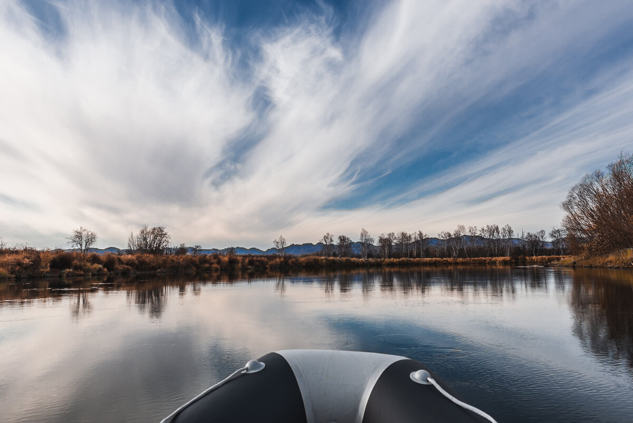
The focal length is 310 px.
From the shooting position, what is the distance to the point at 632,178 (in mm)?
25656

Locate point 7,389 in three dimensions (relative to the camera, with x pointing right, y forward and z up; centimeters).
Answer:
(-352, 357, -203)

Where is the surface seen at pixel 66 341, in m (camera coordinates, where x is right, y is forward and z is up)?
(-4.47, 5.61, -2.32)

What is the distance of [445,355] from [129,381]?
4227 mm

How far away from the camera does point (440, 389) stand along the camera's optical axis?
201 centimetres

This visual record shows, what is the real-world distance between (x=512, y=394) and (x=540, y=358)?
1.64 m

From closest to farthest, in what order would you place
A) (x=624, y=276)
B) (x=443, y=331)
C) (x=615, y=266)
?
1. (x=443, y=331)
2. (x=624, y=276)
3. (x=615, y=266)

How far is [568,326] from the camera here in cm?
626

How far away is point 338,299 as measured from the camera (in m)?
10.7

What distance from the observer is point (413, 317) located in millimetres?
7387

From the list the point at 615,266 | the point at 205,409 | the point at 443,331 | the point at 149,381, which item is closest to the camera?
the point at 205,409

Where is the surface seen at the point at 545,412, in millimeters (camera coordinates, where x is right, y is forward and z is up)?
(2075, 2846, -1823)

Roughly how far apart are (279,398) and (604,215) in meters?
36.4

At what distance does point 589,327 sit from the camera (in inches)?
239

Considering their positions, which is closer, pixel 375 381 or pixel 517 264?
pixel 375 381

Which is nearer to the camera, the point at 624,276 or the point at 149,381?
the point at 149,381

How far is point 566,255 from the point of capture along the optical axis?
58.4 m

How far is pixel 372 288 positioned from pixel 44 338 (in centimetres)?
1136

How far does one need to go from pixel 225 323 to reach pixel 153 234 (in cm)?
4619

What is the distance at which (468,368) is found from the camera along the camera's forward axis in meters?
4.05

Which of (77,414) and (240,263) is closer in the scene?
(77,414)

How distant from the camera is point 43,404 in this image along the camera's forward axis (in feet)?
10.5

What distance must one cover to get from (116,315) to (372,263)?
4424cm
